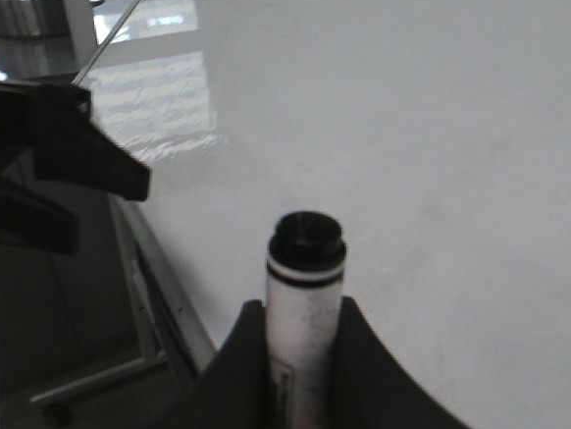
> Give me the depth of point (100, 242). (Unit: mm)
1091mm
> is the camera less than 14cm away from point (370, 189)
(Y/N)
N
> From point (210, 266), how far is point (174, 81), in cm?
28.3cm
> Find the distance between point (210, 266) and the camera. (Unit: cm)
41.1cm
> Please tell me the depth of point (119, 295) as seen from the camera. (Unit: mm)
1194mm
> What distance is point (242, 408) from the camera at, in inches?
2.9in
